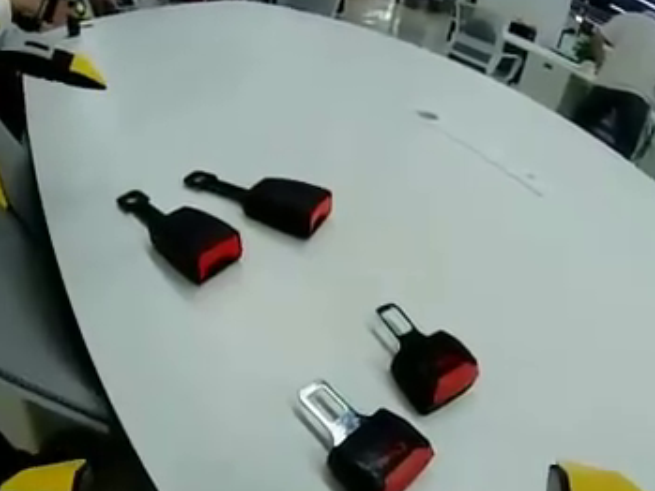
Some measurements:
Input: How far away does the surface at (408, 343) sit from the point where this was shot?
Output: 286 mm
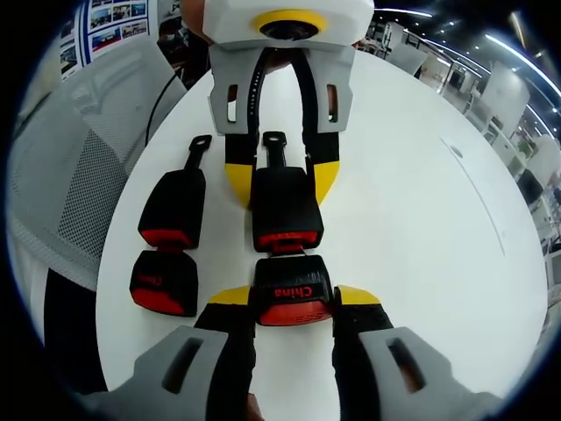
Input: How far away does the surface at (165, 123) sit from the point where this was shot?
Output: 258 mm
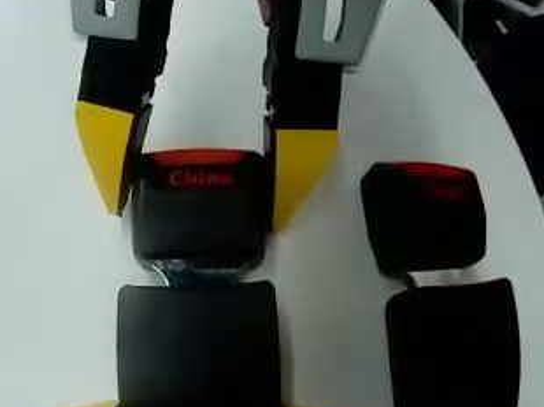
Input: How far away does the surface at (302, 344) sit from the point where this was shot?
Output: 135 mm
